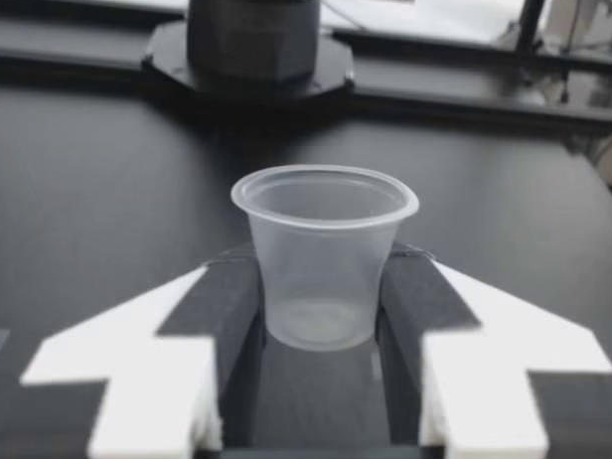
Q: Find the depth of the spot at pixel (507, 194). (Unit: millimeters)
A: Its depth is about 499 millimeters.
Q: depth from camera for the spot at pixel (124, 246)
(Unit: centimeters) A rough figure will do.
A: 40 centimeters from the camera.
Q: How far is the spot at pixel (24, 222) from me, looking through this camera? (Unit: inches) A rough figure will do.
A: It's roughly 16 inches from the lens.
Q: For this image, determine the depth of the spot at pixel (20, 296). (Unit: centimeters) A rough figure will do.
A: The camera is 36 centimeters from the spot at pixel (20, 296).
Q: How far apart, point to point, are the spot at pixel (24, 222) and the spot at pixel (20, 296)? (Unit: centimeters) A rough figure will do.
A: roughly 7 centimeters
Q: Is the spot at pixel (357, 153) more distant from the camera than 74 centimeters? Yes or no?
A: No.
